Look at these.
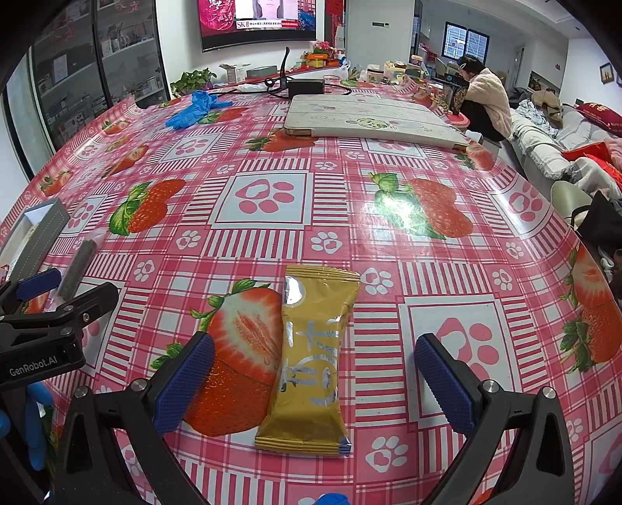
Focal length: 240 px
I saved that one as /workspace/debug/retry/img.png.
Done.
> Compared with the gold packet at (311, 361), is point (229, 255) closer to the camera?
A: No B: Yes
A
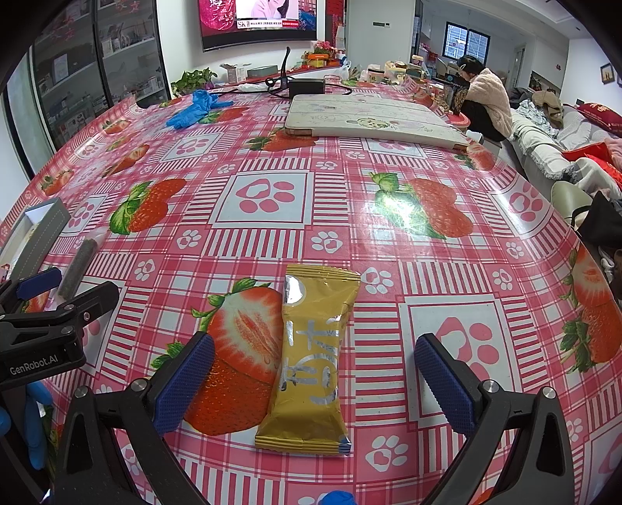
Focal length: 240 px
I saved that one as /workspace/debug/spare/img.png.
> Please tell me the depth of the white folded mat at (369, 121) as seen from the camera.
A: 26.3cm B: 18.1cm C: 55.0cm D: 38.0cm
A
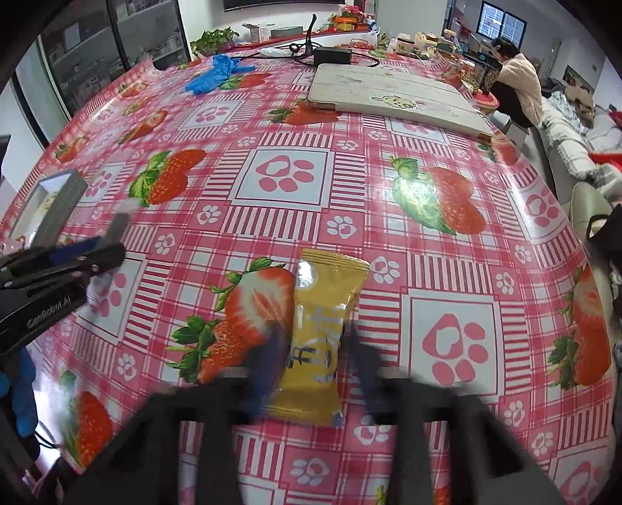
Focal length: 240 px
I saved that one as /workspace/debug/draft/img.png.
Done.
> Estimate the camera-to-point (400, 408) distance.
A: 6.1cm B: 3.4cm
A
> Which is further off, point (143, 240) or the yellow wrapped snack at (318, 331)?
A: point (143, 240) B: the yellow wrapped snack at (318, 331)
A
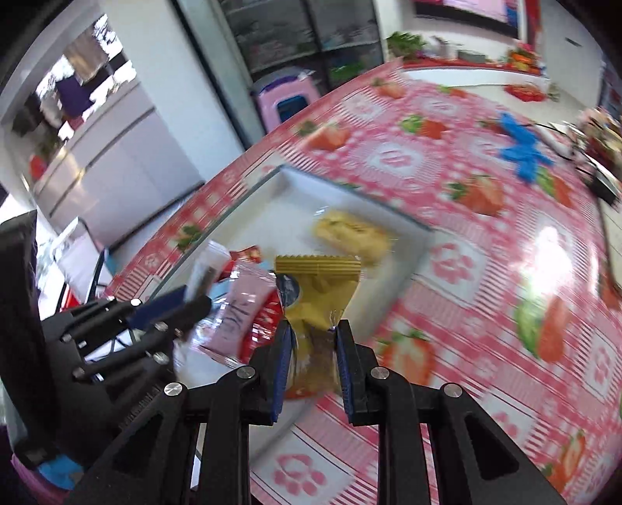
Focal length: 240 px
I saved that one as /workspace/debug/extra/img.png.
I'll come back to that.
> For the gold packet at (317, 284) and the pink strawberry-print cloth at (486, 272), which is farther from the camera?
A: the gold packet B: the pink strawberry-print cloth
B
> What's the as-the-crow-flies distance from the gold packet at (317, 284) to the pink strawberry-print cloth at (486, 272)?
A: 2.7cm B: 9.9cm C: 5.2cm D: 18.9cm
D
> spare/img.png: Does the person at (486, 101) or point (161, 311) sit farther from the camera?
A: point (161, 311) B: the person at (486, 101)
B
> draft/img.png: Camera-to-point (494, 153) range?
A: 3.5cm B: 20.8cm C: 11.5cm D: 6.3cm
B
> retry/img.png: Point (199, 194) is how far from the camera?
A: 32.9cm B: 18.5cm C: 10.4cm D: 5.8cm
B
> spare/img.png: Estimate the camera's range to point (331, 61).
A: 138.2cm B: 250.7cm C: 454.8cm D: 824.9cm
B
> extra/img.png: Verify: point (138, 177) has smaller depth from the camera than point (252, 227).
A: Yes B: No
B
